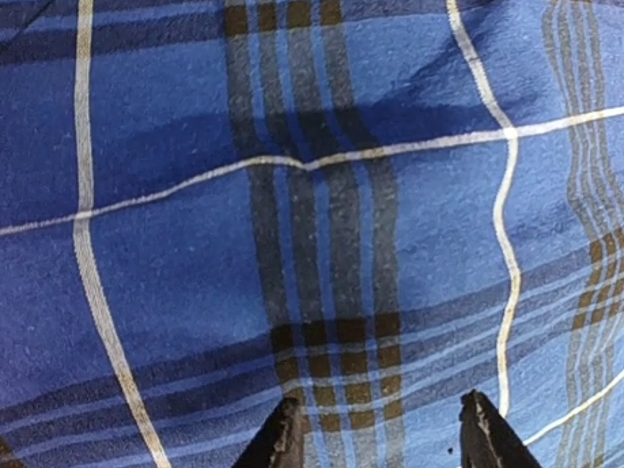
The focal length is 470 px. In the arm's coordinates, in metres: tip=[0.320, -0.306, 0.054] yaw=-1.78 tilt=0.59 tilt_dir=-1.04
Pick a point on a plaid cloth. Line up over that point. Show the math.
Plaid cloth: pixel (374, 129)
Where the gripper would land: (327, 357)
Gap right in the image ≈ 0.015 m
Gap up in the image ≈ 0.064 m
Image right, in the arm's axes = (cos(yaw), sin(yaw)) = (cos(-1.78), sin(-1.78)) = (-0.208, -0.978)
Image up, in the arm's axes = (-sin(yaw), cos(yaw)) = (0.978, -0.208)
Move = gap right × image right + gap up × image up = 0.015 × (-0.208, -0.978) + 0.064 × (0.978, -0.208) = (0.059, -0.028) m
Goal = tip + move = (0.320, -0.306) + (0.059, -0.028) = (0.379, -0.334) m
Distance to move = √(0.059² + (-0.028)²) = 0.065 m
Lined up already (within 0.02 m)? 0.065 ≥ 0.02, so no
